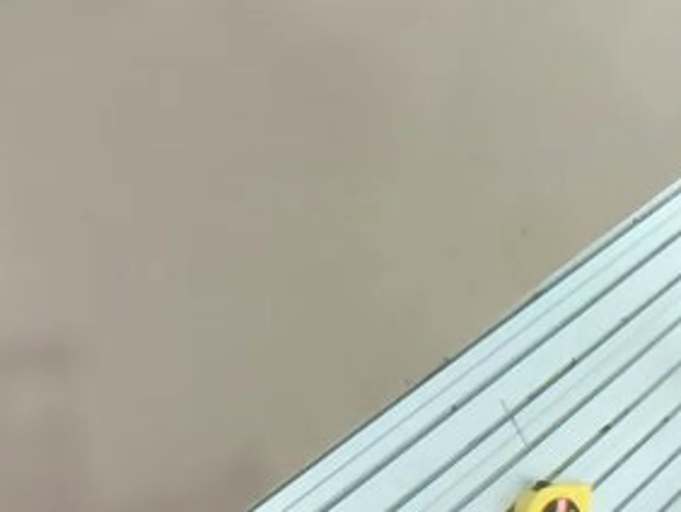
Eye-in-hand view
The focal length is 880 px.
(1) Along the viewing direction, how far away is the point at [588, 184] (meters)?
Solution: 0.494 m
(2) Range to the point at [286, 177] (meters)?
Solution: 0.428 m
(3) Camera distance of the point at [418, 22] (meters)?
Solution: 0.464 m
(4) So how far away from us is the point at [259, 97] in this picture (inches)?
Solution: 16.8 in
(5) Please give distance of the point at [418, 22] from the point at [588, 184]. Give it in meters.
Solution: 0.135 m
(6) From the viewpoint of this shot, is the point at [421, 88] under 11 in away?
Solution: No
